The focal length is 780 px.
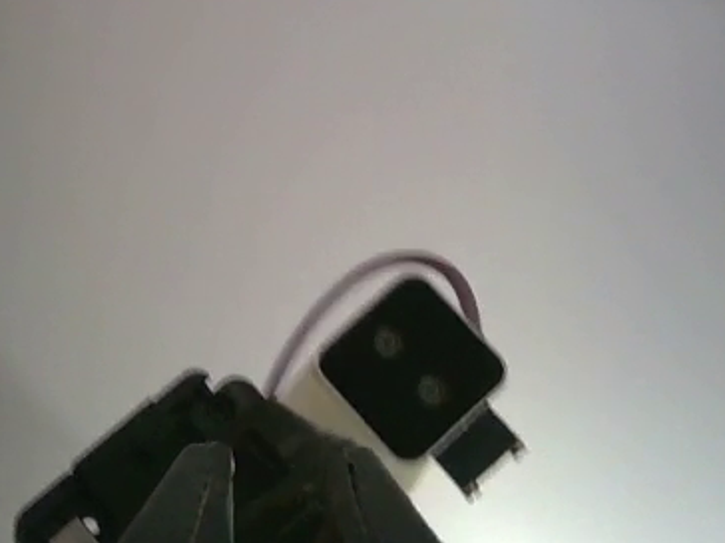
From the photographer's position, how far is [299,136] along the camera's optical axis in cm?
76.7

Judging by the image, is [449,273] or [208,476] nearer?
[208,476]

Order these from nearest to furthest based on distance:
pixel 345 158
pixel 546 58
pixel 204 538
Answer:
pixel 204 538 → pixel 345 158 → pixel 546 58

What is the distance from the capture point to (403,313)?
226 mm

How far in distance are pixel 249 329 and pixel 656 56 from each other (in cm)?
52.5

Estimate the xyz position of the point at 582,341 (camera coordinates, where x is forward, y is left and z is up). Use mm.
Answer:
(838, -223, -70)

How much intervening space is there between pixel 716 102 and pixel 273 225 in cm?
50.4

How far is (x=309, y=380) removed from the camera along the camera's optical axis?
227mm

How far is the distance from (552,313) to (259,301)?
0.302 meters

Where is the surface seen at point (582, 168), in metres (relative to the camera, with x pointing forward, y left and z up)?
(0.840, -0.228, 0.110)

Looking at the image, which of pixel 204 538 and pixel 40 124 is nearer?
pixel 204 538

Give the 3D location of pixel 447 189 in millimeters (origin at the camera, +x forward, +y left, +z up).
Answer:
(804, -84, 84)

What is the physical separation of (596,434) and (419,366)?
0.670 metres

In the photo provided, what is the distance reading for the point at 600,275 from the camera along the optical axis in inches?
33.21

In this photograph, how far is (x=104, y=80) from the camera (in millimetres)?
716

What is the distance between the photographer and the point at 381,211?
2.581ft

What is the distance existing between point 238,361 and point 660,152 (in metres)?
0.498

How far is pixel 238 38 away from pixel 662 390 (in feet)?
1.864

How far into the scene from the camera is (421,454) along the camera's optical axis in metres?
0.221

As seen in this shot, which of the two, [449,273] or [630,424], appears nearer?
[449,273]

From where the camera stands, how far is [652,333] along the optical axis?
85.7cm

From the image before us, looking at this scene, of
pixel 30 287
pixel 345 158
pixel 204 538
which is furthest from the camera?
pixel 345 158

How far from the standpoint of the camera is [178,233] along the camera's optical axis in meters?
0.735
